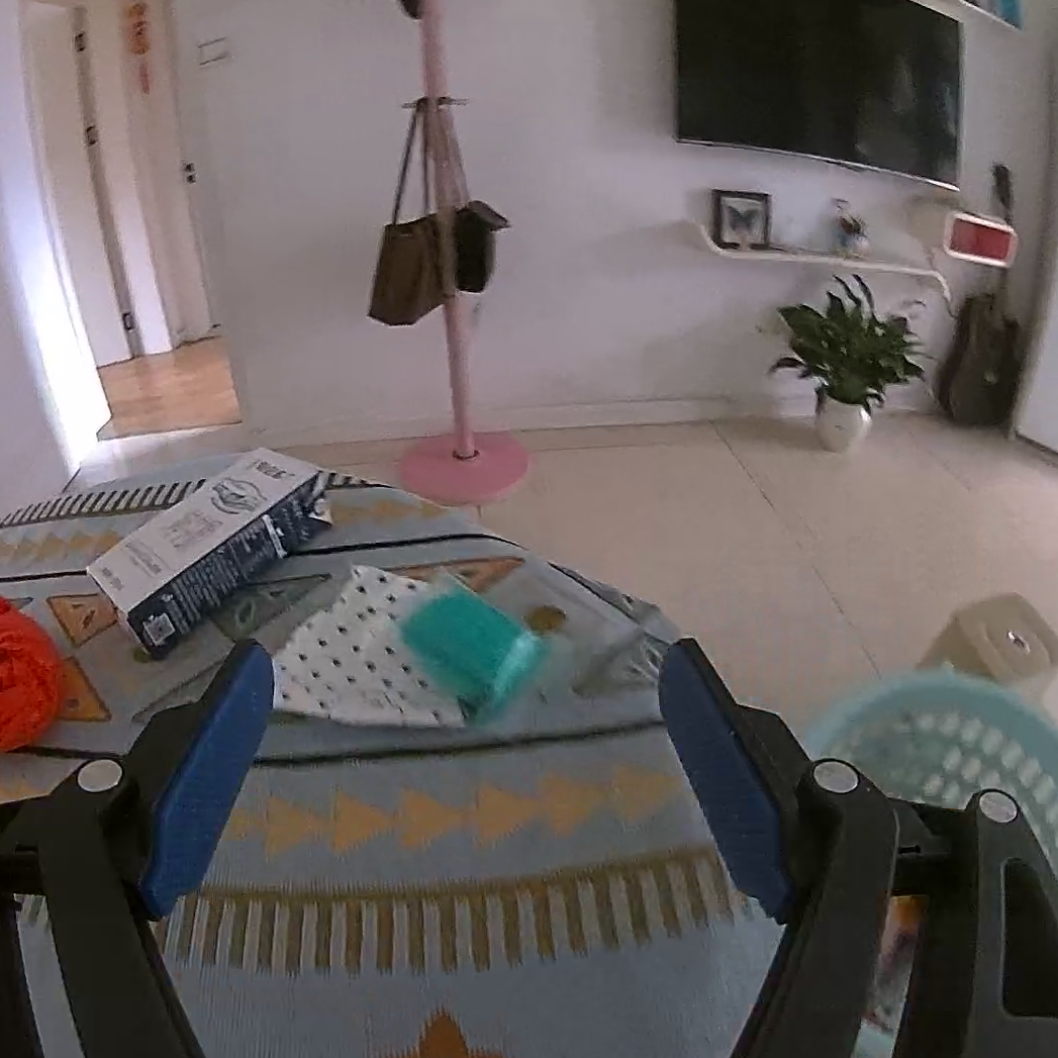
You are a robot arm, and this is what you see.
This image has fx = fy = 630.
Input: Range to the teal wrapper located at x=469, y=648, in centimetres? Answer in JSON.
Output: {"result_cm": 23.5}
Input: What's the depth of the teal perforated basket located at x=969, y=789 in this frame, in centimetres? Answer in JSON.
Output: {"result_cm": 30.6}
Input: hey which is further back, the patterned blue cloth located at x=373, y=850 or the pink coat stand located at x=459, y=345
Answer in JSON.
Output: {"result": "pink coat stand"}
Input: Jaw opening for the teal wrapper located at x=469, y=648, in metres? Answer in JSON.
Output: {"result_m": 0.051}
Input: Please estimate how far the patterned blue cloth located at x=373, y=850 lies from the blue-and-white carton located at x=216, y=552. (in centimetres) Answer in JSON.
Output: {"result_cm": 15.9}
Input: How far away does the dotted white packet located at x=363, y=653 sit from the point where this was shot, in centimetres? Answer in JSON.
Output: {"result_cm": 25.1}
